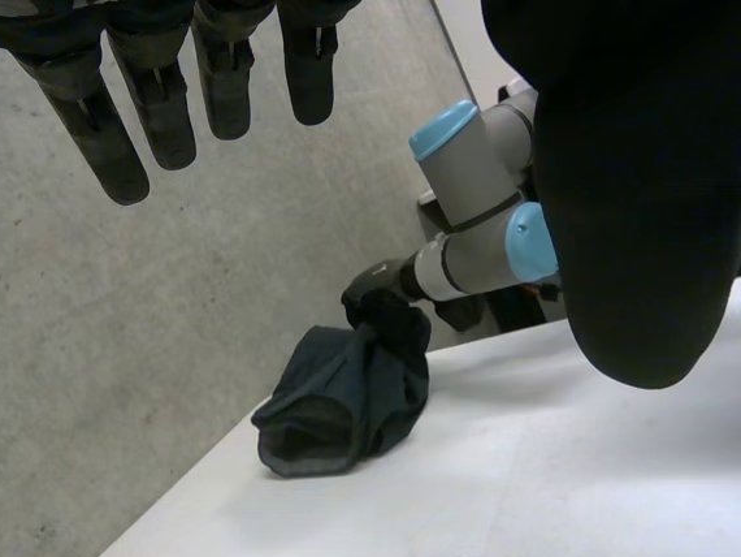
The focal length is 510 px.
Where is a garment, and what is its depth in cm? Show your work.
Position in the image: (352, 391)
Opposite edges: (297, 477), (407, 305)
Size in pixels = √((407 - 297)² + (477 - 305)²) = 204 px
True size ≈ 23.9 cm
Distance from the camera = focal length × true size / size in pixels = 510 × 23.9 / 204 = 59.8 cm
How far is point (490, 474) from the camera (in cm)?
43.7
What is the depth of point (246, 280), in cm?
101.8
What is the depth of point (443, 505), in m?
0.43
